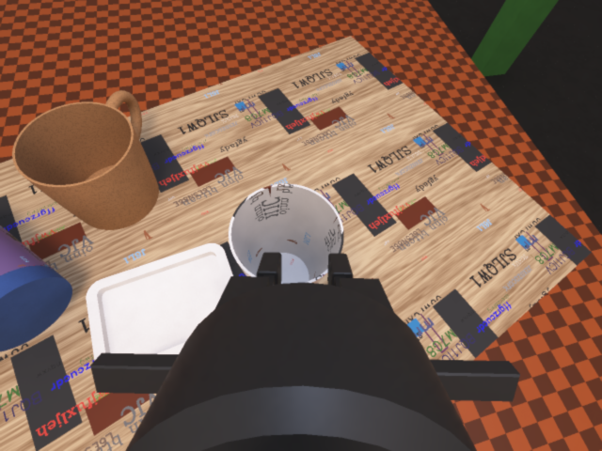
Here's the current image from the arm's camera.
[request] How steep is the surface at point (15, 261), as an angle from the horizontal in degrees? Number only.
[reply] 47
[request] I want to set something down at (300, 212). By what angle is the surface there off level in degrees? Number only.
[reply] 83
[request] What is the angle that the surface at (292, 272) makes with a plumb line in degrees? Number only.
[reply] 90
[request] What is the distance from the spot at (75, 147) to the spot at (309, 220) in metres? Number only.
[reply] 0.224
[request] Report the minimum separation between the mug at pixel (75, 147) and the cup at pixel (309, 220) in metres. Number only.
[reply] 0.104
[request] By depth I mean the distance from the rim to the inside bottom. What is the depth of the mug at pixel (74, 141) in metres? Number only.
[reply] 0.073
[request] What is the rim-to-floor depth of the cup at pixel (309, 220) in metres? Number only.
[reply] 0.088
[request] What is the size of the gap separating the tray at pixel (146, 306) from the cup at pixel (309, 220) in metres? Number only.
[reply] 0.015
